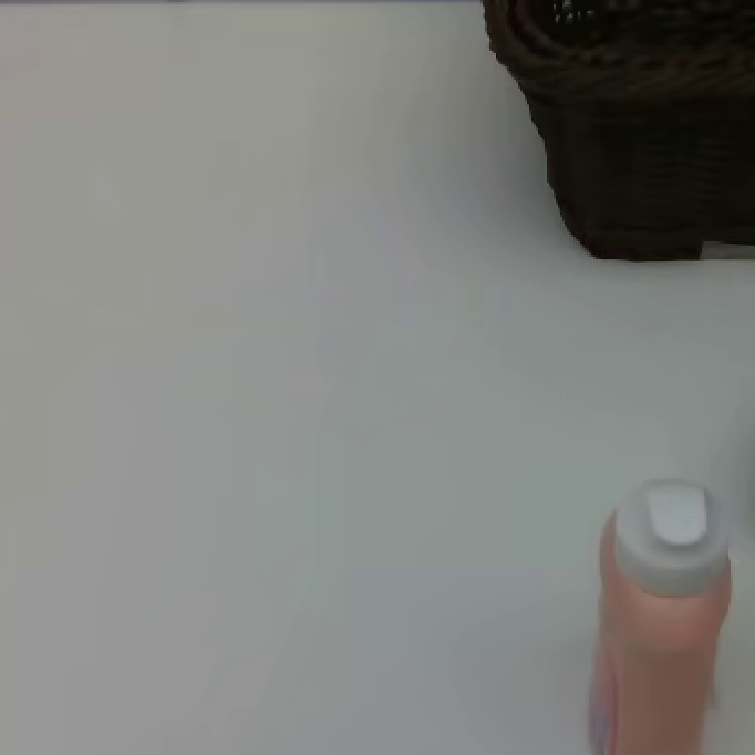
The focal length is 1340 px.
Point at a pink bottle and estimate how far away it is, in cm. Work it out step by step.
Location: (663, 643)
Edge pixels: (598, 635), (717, 642)
Size in pixels = √((717 − 598)² + (642 − 635)²) = 119 px
True size ≈ 3.2 cm
Depth = focal length × true size ÷ size in pixels = 1340 × 3.2 ÷ 119 = 36.0 cm
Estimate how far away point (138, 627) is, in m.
0.434
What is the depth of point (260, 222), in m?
0.559
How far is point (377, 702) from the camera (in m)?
0.418
